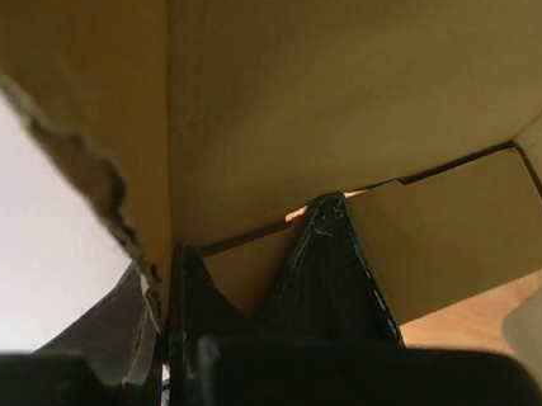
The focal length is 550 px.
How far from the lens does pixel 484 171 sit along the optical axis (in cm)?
25.4

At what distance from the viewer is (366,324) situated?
219 mm

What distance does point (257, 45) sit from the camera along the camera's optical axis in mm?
121

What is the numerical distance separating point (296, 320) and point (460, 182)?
0.314 ft

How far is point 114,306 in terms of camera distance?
9.6cm

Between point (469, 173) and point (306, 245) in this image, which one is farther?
point (469, 173)

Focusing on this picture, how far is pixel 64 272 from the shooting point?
689 millimetres

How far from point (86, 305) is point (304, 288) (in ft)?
1.80

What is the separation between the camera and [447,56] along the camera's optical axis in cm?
17.0

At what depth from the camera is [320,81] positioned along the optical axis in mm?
148

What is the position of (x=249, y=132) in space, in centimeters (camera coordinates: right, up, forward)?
(-0.6, 1.9, 15.0)

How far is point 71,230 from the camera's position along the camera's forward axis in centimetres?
69.9

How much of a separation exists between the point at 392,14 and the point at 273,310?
0.12 m

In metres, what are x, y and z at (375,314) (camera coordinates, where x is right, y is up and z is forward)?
(0.039, -0.043, 0.224)

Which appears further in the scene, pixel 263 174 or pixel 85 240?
pixel 85 240

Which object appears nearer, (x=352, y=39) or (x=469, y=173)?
(x=352, y=39)

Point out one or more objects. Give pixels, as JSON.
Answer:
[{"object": "torn cardboard wall", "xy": [144, 147]}]

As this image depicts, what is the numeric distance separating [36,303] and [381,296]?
0.57 metres
